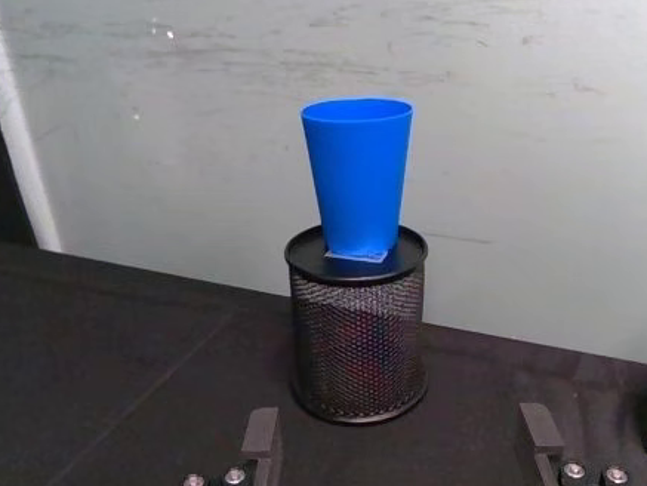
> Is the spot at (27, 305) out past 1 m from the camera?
No
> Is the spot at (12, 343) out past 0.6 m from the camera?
No
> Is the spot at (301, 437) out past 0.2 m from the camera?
Yes
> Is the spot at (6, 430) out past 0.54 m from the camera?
No
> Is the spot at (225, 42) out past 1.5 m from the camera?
No
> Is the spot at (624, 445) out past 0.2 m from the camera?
Yes
